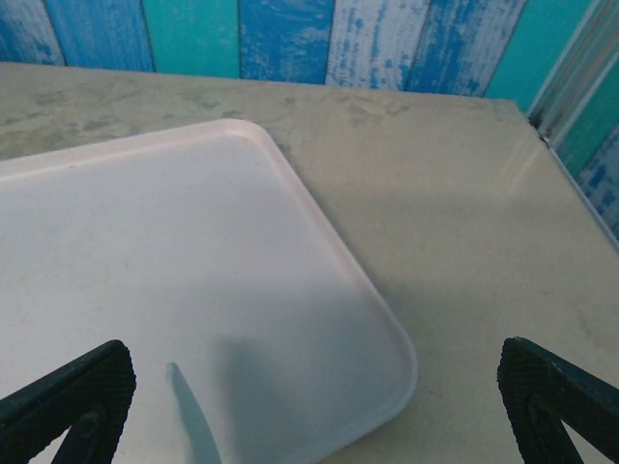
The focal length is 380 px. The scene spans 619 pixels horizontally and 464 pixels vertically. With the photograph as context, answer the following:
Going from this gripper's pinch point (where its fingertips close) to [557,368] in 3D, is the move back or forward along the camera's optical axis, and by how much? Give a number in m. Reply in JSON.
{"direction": "back", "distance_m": 0.022}

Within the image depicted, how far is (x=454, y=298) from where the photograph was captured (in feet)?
0.819

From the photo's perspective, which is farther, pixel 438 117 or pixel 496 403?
pixel 438 117

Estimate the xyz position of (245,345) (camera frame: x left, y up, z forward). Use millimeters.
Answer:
(36, -65, 214)

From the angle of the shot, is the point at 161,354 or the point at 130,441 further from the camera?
the point at 161,354

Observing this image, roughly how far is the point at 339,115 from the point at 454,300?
217 millimetres

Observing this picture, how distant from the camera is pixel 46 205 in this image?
0.878 ft

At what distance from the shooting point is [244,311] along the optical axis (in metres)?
0.227

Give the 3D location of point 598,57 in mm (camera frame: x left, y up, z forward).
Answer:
(-289, 173, 376)

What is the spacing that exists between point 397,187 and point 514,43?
23.2cm

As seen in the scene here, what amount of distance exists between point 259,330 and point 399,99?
305 millimetres

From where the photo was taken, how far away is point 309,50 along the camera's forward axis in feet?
1.329

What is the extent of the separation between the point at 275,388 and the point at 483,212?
0.215 meters

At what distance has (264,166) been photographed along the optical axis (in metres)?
0.315

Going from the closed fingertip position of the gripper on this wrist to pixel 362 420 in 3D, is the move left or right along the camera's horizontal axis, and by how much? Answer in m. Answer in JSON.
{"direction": "right", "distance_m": 0.026}

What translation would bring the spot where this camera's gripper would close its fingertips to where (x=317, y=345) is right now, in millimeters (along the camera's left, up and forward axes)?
(-3, -34, 123)

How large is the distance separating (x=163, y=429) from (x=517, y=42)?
469 mm

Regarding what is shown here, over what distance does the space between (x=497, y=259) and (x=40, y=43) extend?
49.0cm

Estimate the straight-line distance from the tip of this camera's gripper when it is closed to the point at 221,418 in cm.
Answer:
12.1

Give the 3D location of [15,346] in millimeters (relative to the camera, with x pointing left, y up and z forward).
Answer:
(158, -63, 202)

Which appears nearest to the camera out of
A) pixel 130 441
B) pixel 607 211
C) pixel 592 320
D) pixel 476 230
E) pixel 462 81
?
pixel 130 441

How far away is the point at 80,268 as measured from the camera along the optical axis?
9.32 inches

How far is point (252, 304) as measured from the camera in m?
0.231

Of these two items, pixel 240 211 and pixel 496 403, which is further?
pixel 240 211

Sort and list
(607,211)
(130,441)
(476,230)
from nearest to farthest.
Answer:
(130,441) < (476,230) < (607,211)

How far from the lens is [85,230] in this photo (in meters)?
0.256

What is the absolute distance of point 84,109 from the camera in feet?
1.145
